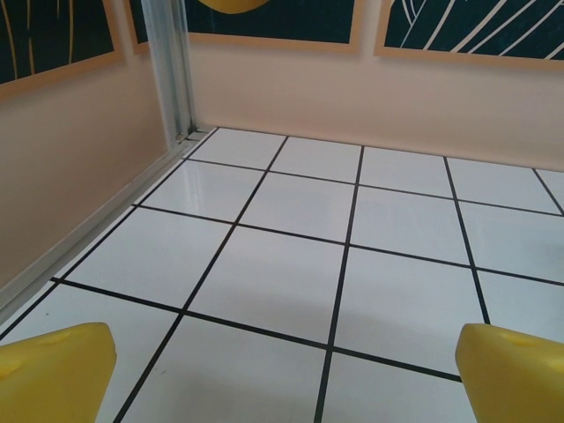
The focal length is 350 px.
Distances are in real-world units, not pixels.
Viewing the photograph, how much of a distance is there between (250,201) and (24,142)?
201mm

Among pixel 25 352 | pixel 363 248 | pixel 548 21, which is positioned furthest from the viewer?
pixel 548 21

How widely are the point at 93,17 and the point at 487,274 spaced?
440mm

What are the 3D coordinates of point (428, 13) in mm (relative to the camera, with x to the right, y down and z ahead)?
(166, -224, 387)

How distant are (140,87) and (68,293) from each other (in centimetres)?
29.2

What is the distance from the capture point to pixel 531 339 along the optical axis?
0.079 meters

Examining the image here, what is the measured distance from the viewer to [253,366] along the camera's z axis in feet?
0.670

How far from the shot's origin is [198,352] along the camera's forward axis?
0.210 metres

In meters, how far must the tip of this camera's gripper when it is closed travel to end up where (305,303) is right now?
0.152

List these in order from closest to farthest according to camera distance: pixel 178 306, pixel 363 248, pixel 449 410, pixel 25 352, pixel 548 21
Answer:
pixel 25 352 < pixel 449 410 < pixel 178 306 < pixel 363 248 < pixel 548 21

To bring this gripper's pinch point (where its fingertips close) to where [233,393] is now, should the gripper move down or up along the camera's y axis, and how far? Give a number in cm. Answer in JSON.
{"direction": "down", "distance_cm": 6.5}

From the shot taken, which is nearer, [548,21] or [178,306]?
[178,306]

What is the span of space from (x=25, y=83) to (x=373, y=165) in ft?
1.150

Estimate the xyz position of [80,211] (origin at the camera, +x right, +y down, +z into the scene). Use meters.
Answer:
(-0.197, -0.002, 0.342)

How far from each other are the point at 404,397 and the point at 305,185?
0.225m

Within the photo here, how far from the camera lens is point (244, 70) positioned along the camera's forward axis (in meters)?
0.476

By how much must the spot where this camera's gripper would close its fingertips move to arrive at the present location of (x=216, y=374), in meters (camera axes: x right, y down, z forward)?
(-0.038, 0.059, 0.106)

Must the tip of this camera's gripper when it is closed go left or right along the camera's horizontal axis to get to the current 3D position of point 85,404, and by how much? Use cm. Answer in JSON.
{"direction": "left", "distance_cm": 4.8}

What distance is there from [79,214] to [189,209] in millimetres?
112

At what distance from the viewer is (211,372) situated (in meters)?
0.200

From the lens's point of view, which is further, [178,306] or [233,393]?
[178,306]

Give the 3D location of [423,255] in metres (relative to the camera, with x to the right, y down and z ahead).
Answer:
(0.117, 0.034, 0.285)

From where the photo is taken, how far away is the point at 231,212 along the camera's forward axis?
0.326 m

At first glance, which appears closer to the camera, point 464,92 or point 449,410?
point 449,410

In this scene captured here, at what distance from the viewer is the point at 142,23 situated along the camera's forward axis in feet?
1.394

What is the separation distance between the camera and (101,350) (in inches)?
3.50

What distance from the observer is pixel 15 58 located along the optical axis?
0.285 m
